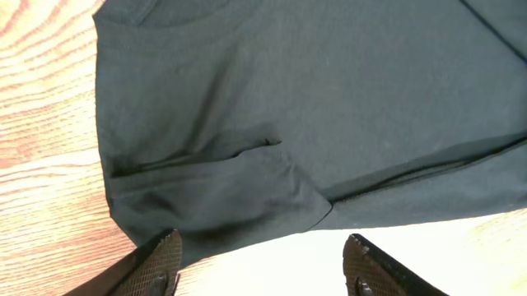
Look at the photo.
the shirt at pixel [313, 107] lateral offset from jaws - right: 4.5 centimetres
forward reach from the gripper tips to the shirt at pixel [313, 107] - 16.9 centimetres
